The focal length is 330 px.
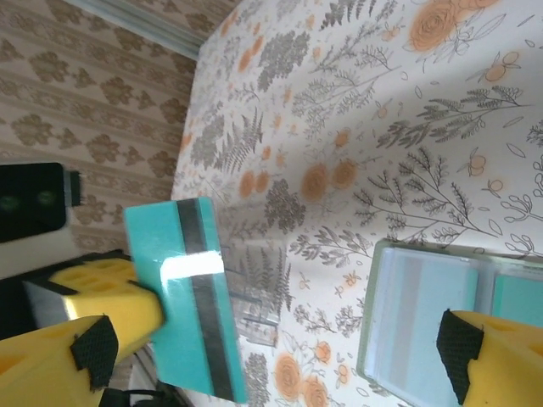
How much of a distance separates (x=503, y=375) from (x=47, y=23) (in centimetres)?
91.8

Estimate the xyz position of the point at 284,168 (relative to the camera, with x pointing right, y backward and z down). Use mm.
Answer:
(13, -399, -42)

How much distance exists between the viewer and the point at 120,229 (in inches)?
29.96

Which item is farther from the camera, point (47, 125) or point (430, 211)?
point (47, 125)

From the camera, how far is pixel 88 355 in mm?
81

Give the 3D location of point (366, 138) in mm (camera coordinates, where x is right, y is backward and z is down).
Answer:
(84, -298, -58)

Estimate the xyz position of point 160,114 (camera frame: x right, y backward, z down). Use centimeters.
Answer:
(-28.2, -82.3, -22.3)

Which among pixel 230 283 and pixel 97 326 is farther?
pixel 230 283

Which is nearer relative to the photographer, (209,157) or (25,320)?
(25,320)

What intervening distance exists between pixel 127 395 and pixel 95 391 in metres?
0.486

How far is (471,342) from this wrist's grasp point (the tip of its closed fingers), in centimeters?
4.9

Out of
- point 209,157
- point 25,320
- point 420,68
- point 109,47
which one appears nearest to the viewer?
point 25,320

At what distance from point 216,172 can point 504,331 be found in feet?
1.711

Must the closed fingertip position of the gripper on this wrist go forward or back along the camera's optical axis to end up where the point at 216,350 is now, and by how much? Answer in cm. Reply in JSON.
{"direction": "forward", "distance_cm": 4.2}

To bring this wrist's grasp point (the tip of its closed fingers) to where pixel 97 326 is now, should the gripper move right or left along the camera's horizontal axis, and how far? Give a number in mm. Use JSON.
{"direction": "left", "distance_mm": 47}

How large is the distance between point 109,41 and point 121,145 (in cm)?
24.3

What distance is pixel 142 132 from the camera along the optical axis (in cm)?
79.6

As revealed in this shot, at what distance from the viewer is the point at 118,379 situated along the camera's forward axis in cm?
73.9

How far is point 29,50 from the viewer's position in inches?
26.54

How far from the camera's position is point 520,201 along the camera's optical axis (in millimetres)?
189

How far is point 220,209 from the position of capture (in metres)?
0.528

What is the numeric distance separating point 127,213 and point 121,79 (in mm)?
750

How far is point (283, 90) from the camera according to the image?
0.438 m

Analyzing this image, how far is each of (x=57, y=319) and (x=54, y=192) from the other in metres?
0.077

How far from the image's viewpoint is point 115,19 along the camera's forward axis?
75.8 centimetres

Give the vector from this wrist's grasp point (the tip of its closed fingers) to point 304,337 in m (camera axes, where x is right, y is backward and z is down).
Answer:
(0.027, -0.220, 0.092)

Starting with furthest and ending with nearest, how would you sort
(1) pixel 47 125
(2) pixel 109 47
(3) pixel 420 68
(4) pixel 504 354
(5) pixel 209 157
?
1. (2) pixel 109 47
2. (1) pixel 47 125
3. (5) pixel 209 157
4. (3) pixel 420 68
5. (4) pixel 504 354
